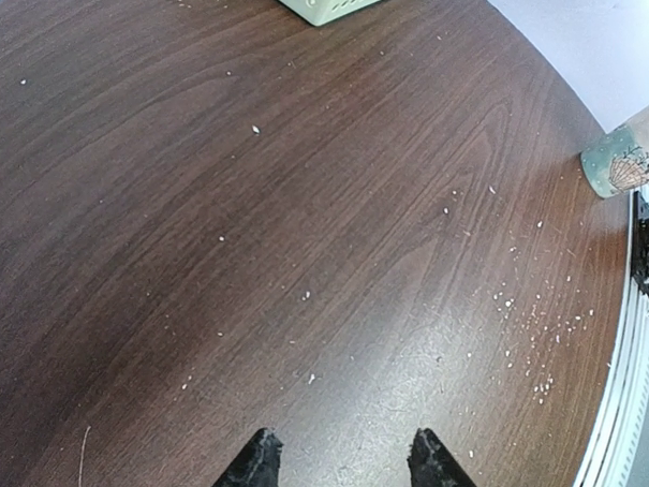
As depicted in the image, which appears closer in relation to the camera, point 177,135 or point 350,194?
point 177,135

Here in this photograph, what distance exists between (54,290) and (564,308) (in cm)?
39.9

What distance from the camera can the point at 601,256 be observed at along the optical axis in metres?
0.346

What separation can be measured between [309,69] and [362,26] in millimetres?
99

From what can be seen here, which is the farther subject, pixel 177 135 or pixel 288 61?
pixel 288 61

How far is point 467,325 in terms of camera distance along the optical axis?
0.784 ft

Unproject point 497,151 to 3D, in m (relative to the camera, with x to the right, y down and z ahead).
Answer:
(0.168, -0.091, 0.318)

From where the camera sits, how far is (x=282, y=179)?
224mm

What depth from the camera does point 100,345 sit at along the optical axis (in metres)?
0.156

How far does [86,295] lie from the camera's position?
0.161 metres

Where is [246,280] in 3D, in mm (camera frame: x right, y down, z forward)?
(-43, 20, 196)

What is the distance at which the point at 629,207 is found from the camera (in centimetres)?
43.2

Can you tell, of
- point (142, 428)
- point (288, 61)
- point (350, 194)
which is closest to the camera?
point (142, 428)

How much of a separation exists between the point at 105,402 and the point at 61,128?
166 millimetres

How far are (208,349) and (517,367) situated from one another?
8.98 inches

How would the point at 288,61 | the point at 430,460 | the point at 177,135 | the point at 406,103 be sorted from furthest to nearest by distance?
the point at 406,103
the point at 288,61
the point at 177,135
the point at 430,460

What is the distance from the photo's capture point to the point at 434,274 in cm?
24.2

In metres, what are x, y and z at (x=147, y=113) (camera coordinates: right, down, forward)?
(-0.114, -0.085, 0.205)

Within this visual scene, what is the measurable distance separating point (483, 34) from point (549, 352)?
0.409 m

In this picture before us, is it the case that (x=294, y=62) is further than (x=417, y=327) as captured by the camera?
Yes

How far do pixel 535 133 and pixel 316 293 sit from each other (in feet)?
1.110

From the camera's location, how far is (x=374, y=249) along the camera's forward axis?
231 millimetres

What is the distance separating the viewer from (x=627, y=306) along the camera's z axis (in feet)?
1.130
